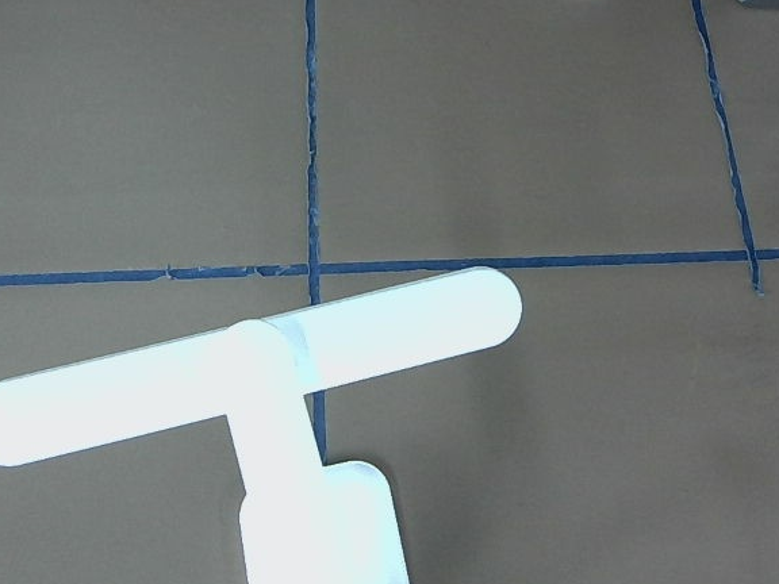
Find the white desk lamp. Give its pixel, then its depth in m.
(322, 548), 0.420 m
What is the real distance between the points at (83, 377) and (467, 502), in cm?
41.1
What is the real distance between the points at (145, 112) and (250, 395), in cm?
49.6
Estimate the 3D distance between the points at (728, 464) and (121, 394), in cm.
54.9
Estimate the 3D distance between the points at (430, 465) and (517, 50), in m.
0.41
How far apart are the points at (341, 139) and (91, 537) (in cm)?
39.9
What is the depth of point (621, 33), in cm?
95.7
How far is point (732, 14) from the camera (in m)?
0.97
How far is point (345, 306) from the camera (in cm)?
47.1
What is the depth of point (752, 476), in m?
0.78
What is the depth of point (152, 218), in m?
0.85
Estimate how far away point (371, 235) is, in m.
0.85
